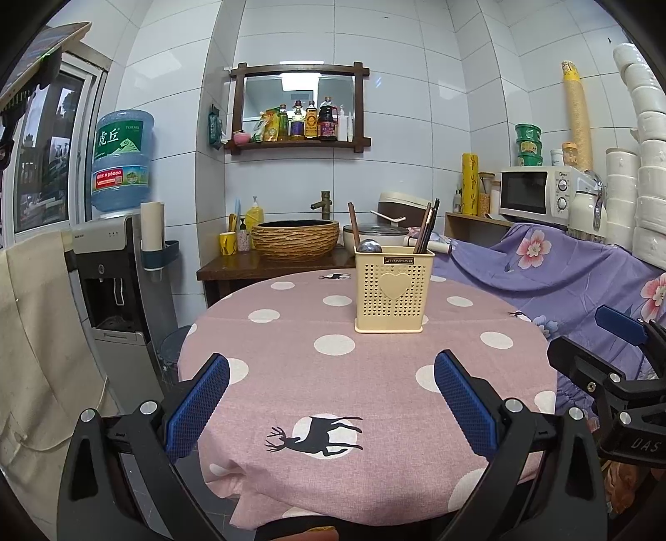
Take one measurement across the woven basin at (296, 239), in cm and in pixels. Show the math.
Actual span ≈ 36.7 cm
Edge pixels: (250, 242), (337, 238)
Span in pixels = √((337 − 250)² + (242 − 238)²) = 87 px
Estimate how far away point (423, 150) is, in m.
1.312
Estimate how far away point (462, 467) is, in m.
0.187
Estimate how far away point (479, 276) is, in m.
0.862
